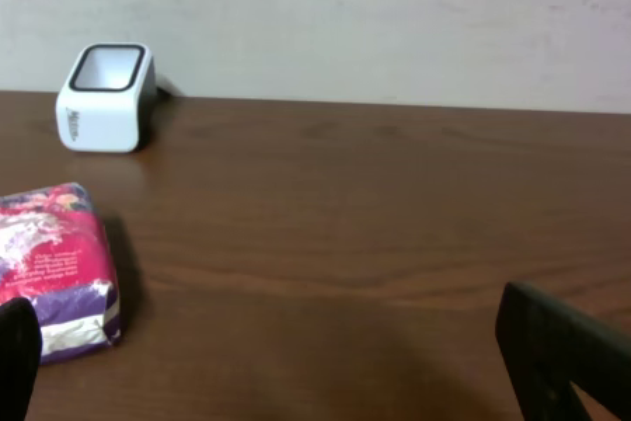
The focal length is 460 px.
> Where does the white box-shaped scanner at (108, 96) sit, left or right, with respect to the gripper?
For the white box-shaped scanner at (108, 96), it's left.
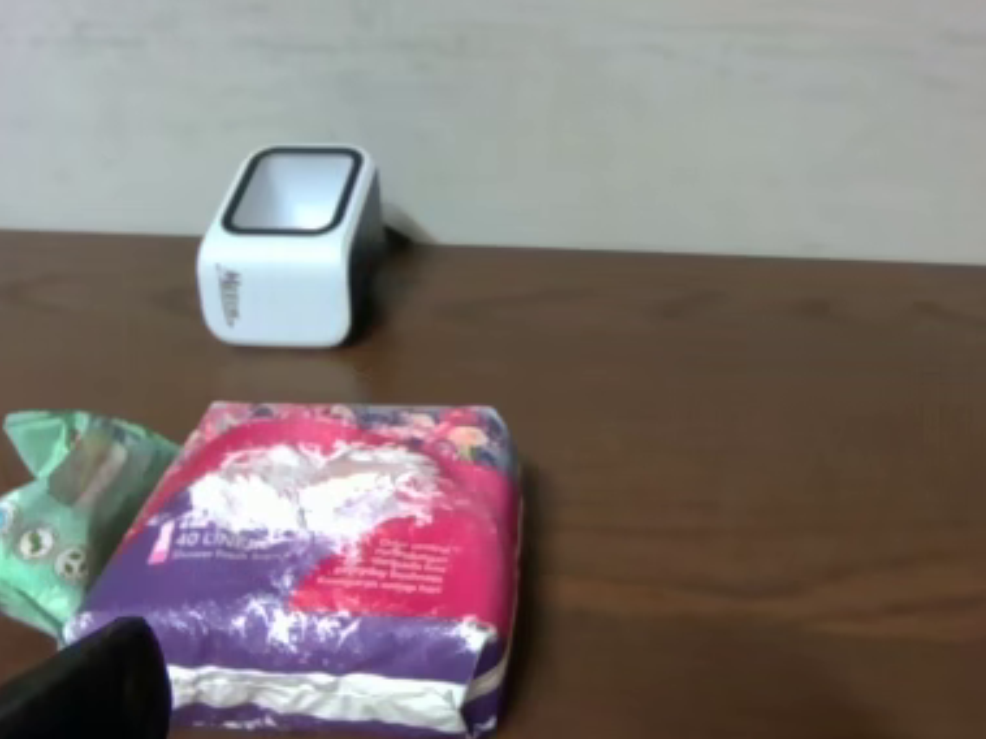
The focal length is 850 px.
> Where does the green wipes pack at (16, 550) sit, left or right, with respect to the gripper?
For the green wipes pack at (16, 550), it's left.
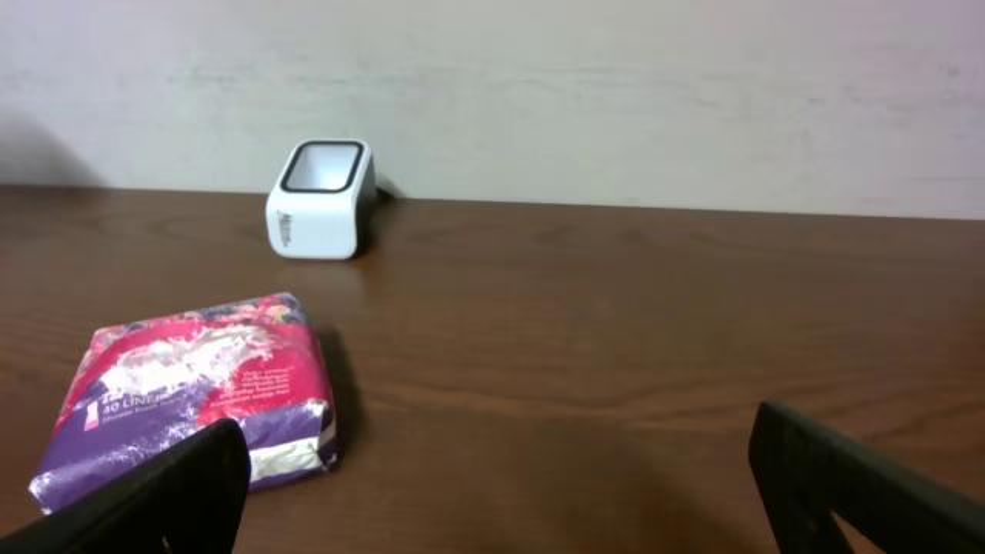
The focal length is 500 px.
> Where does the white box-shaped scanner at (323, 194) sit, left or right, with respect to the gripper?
For the white box-shaped scanner at (323, 194), it's left.
